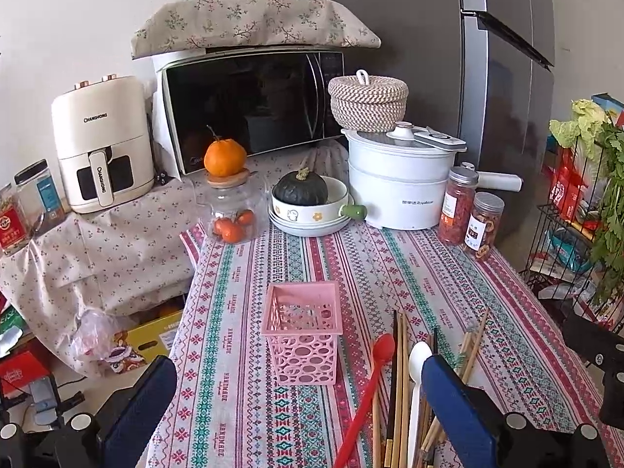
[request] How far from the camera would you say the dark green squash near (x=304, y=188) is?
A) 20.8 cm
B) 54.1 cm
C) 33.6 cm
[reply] B
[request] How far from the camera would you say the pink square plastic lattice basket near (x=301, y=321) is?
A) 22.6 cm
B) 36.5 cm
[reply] B
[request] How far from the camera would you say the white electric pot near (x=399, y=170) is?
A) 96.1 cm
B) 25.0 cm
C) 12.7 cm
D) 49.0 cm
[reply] D
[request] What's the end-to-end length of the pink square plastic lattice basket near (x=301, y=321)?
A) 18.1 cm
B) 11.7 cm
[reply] B
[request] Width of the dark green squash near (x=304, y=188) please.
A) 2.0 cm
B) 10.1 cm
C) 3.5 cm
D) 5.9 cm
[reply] B
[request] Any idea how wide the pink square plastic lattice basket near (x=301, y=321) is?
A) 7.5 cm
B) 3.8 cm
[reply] A
